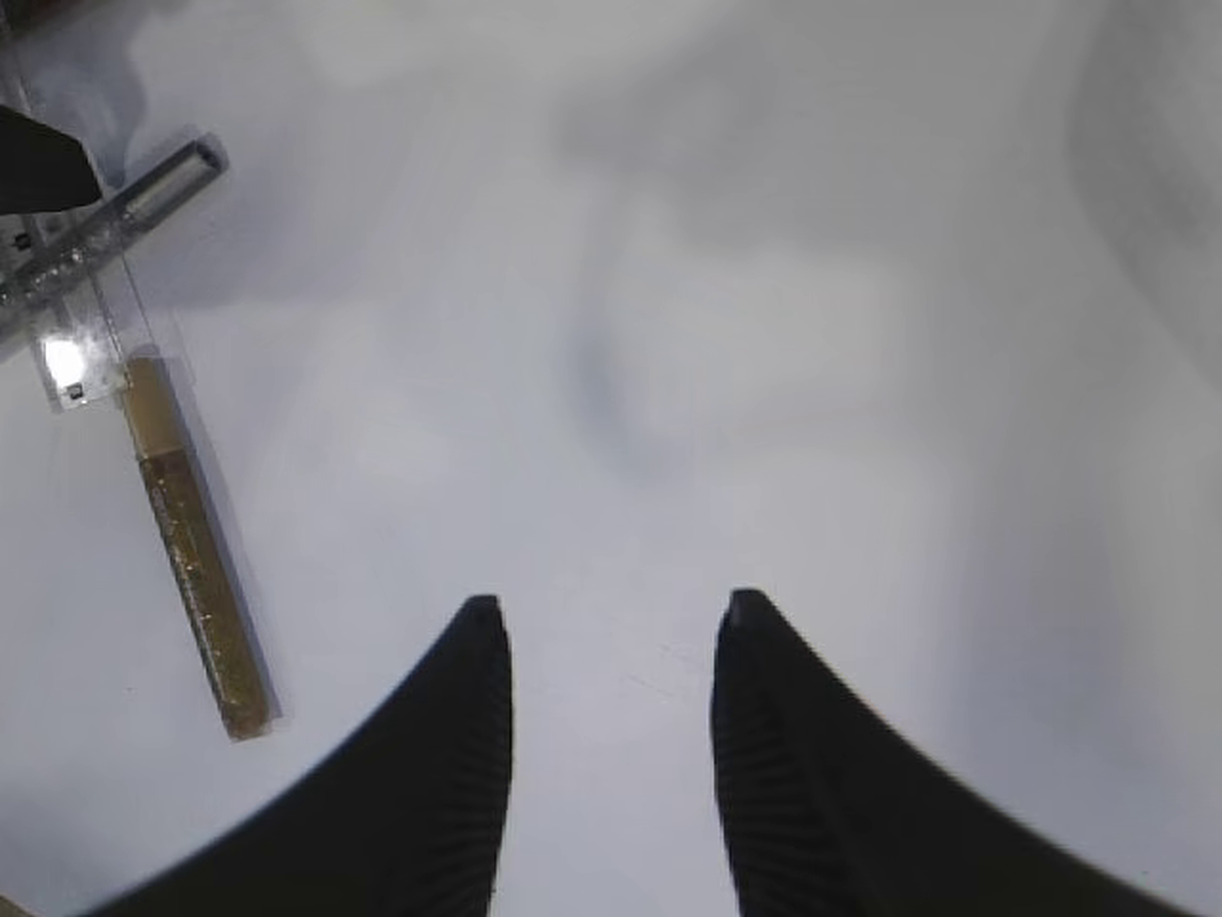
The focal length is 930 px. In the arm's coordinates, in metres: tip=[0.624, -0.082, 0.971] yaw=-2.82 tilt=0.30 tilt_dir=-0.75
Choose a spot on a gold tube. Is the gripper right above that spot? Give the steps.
Gold tube: pixel (167, 472)
Where the gripper would land: (678, 413)
Error right in the picture: about -0.165 m
Error up in the picture: about -0.020 m
Picture right, in the arm's axes = (cos(yaw), sin(yaw)) = (cos(-2.82), sin(-2.82)) = (-0.949, -0.316)
Picture up, in the arm's axes = (-sin(yaw), cos(yaw)) = (0.316, -0.949)
Move = error right * picture right + error up * picture up = -0.165 * (-0.949, -0.316) + (-0.020) * (0.316, -0.949) = (0.150, 0.071) m
Target = tip + move = (0.624, -0.082) + (0.150, 0.071) = (0.774, -0.011) m
Length of the move = sqrt(0.150^2 + 0.071^2) = 0.166 m
Lined up (within 0.02 m)? 0.166 >= 0.02, so no
